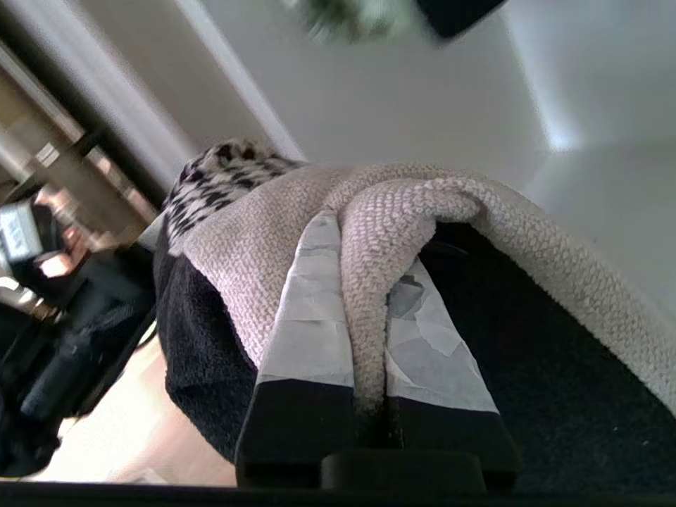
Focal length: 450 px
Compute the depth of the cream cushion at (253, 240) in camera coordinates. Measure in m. Depth: 0.142 meters.
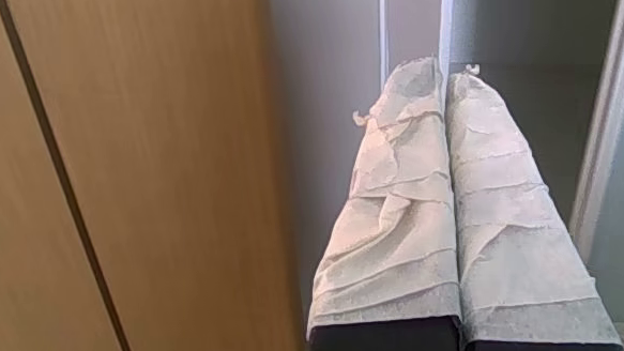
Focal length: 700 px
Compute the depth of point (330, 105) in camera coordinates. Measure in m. Depth: 0.602 meters.
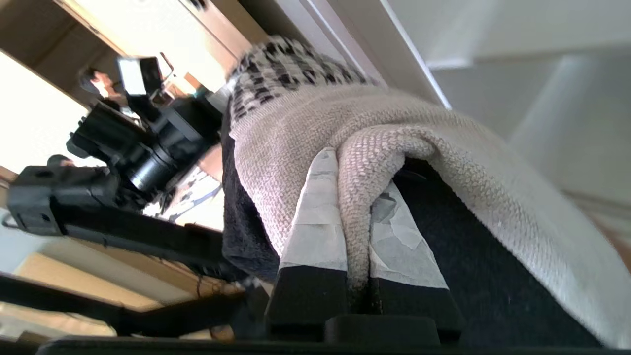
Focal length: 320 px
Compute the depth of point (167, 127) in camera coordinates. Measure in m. Depth: 0.393 meters.
